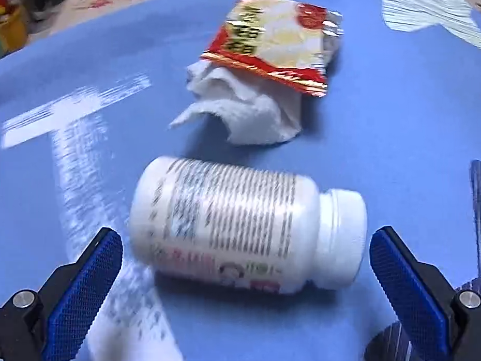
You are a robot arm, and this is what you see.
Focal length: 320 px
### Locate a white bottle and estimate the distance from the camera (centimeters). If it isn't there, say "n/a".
(245,228), 9.6 centimeters

